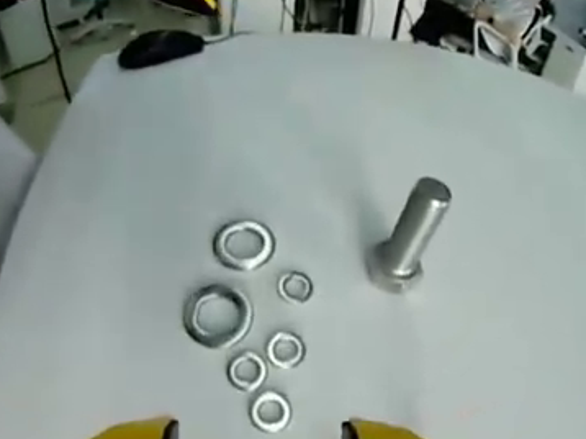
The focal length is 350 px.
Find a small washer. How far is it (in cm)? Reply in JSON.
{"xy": [247, 226], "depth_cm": 20.8}
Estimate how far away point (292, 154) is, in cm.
25.0
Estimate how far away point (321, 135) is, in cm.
26.5
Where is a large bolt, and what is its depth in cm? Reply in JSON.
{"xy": [392, 262], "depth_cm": 17.2}
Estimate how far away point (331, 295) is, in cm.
18.2
